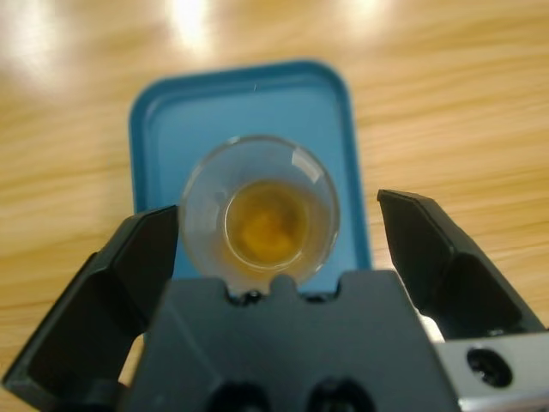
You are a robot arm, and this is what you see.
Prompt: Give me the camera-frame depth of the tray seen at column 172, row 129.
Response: Approximately 0.212 metres.

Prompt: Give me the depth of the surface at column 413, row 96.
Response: Approximately 0.204 metres.

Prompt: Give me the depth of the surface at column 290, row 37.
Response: Approximately 0.212 metres.

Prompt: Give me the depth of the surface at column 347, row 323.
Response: Approximately 0.048 metres.

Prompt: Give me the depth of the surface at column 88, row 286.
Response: Approximately 0.068 metres.

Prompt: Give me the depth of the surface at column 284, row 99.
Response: Approximately 0.207 metres.

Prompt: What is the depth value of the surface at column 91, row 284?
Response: It's 0.069 metres away.

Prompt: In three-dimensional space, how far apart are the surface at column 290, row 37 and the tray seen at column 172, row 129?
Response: roughly 0.125 metres

